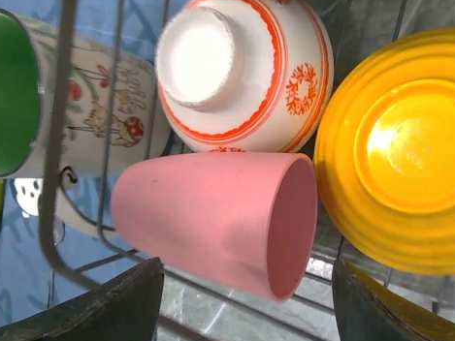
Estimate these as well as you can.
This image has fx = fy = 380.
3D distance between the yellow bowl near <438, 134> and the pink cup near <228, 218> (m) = 0.10
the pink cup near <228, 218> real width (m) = 0.07
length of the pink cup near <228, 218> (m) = 0.11
